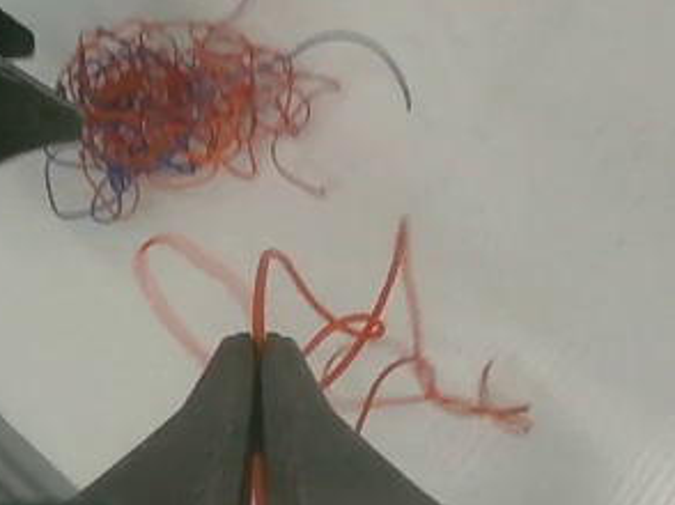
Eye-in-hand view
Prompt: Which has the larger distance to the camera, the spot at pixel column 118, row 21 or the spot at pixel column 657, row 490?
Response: the spot at pixel column 118, row 21

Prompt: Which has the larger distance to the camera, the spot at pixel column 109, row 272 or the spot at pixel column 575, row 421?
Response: the spot at pixel column 109, row 272

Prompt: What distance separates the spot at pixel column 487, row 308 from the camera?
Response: 44.3 cm

